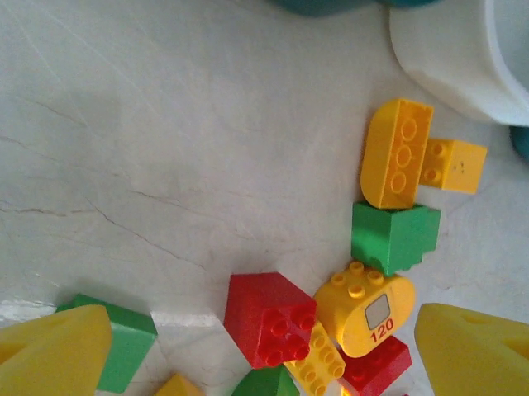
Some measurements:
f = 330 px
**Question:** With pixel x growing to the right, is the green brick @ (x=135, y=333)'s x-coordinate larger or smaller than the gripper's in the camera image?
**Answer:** Smaller.

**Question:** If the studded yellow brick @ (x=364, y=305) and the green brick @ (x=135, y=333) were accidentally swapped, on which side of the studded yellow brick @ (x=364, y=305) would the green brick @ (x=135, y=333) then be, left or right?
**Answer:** Right.

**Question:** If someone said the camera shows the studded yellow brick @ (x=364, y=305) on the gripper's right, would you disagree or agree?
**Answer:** Agree.

